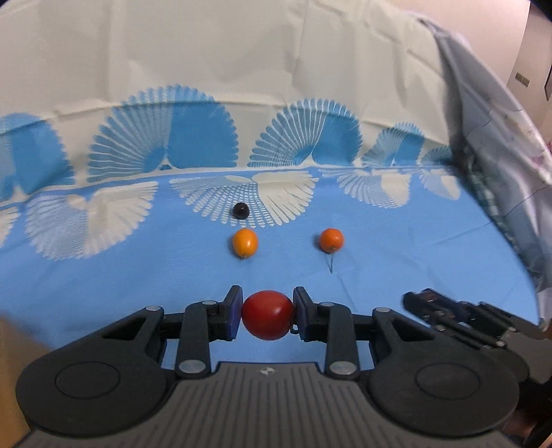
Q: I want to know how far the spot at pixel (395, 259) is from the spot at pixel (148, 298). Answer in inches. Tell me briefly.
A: Estimated: 15.6 inches.
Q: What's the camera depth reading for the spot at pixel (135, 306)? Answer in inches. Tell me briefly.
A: Maybe 10.8 inches.
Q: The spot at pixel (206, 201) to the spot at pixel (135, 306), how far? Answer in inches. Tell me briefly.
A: 8.1 inches or so.
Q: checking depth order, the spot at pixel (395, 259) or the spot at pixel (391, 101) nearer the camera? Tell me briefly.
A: Pretty sure it's the spot at pixel (395, 259).
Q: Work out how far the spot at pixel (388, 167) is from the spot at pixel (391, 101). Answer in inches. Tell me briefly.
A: About 7.3 inches.
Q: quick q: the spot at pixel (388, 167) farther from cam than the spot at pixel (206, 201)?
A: yes
